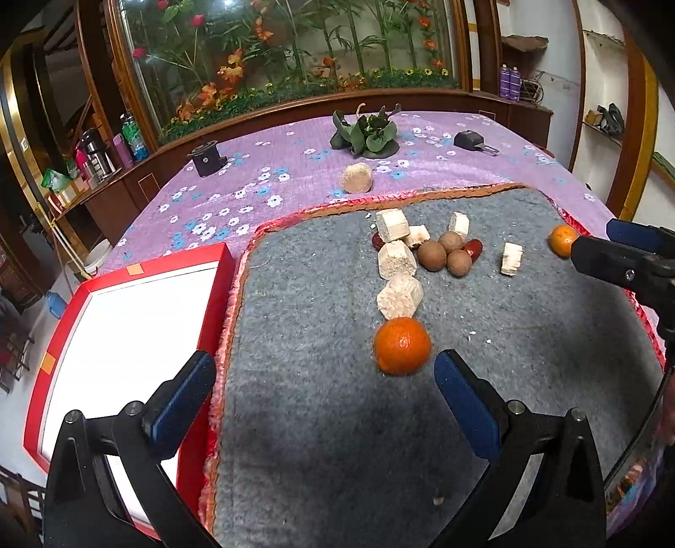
(1) pale chunk visible?
Solution: Yes
(2) Depth of point column 409, row 105 minus depth of the grey mat @ column 329, row 422? (Use "not visible" if it's out of view.)
Solution: ~951 mm
(3) Point column 184, row 372 is how far from the camera?
Solution: ~85 mm
(4) At which pixel can you see a purple cloth, and how far away, in mm? (Use "not visible" if it's out of view.)
Solution: column 295, row 169, 401 mm
